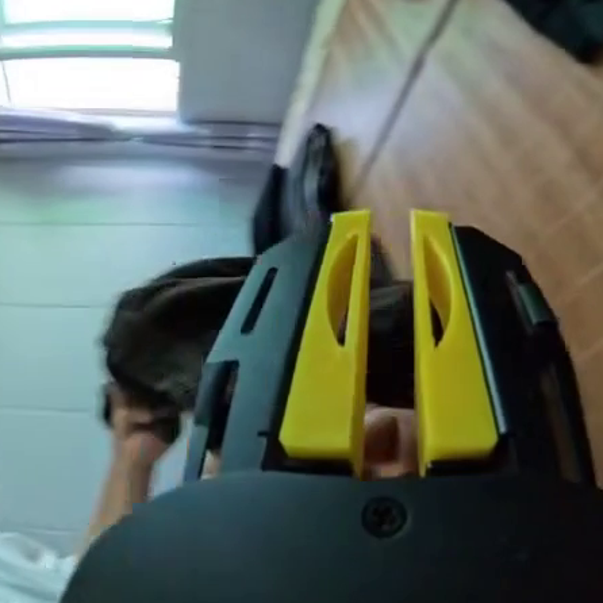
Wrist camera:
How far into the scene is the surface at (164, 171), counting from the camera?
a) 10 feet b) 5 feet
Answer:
a
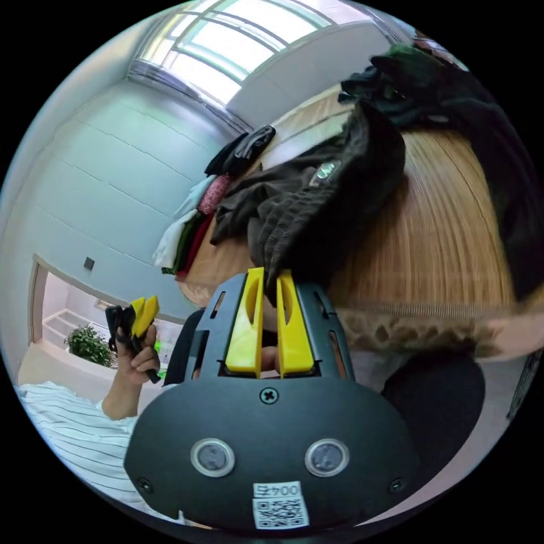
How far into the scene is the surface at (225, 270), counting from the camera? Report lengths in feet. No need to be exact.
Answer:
2 feet
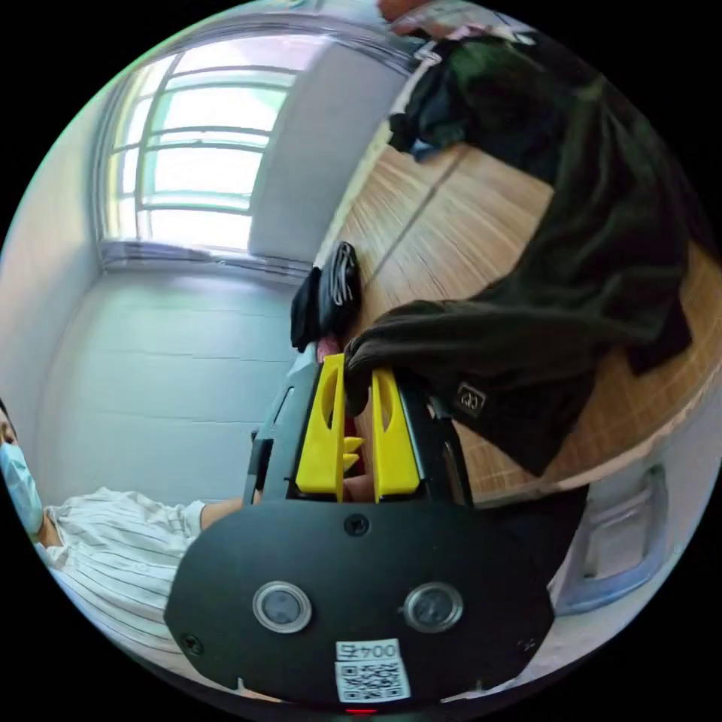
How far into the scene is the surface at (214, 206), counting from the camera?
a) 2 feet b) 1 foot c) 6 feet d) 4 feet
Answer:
c
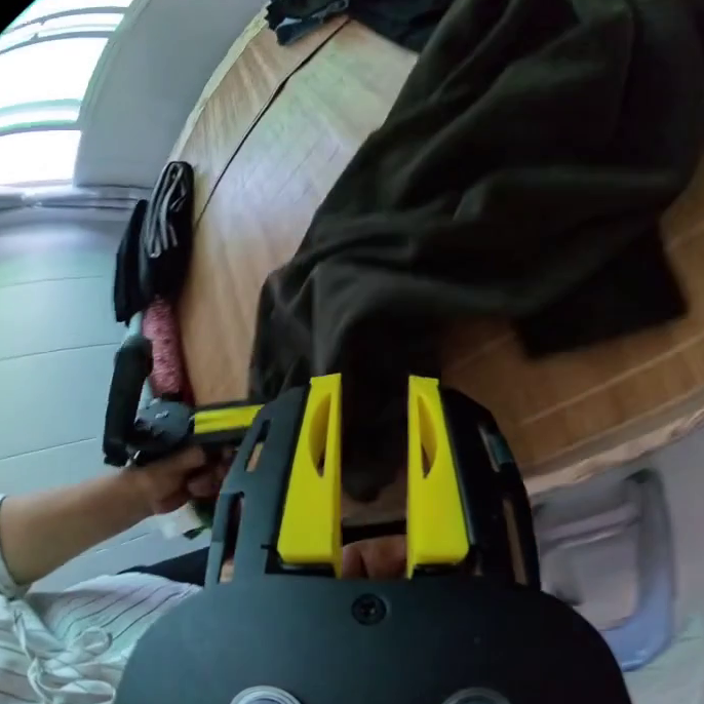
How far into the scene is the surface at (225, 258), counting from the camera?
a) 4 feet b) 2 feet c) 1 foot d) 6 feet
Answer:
b
